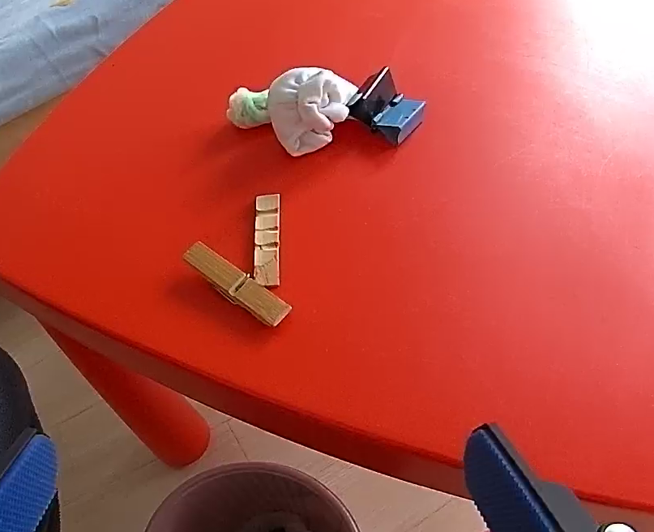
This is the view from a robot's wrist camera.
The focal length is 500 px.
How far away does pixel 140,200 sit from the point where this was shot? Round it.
About 0.27 metres

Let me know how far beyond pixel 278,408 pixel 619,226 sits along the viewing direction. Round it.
About 0.04 metres

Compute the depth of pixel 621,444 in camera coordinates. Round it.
About 0.17 metres

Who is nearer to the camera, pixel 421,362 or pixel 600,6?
Pixel 421,362

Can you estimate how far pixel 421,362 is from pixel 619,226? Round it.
About 0.14 metres

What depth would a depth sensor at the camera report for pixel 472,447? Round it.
About 0.11 metres

